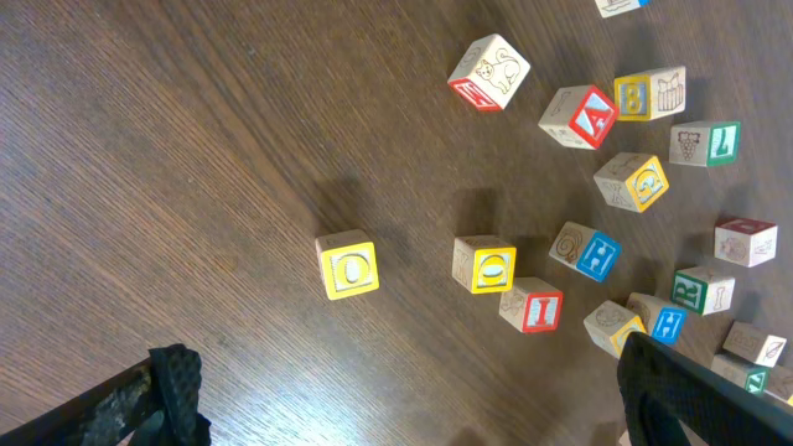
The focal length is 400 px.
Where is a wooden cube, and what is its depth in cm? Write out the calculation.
Location: (491, 69)
Endpoints: (463, 55), (515, 90)
Size in the image = √((515 − 463)² + (90 − 55)²) = 63 px
True size ≈ 3.7 cm
Distance from the camera = focal length × true size ÷ size in the image = 400 × 3.7 ÷ 63 = 23.5 cm
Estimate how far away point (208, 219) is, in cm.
23.0
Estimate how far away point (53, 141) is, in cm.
20.0
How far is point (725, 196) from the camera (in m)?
0.356
